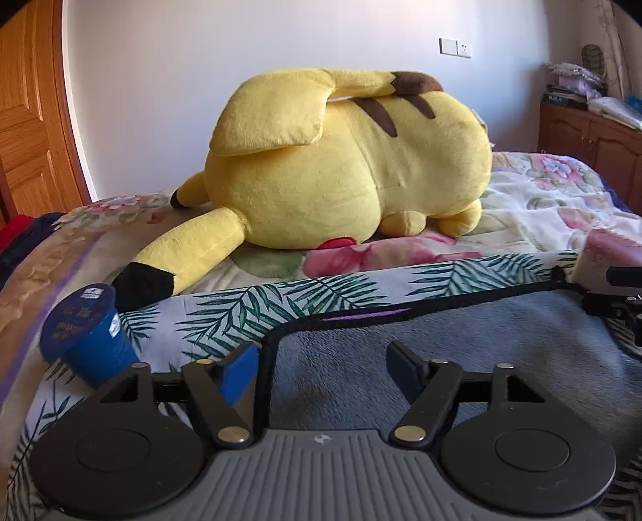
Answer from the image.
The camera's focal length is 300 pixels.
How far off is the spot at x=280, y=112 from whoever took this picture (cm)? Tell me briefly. The range from the camera to the spot at x=280, y=112 is 26.0cm.
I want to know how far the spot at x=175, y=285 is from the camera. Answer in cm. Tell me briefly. The distance from the camera to the spot at x=175, y=285 is 25.8cm.
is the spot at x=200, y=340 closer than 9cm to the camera Nope
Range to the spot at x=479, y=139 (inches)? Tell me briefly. The spot at x=479, y=139 has a depth from the camera of 12.5in.
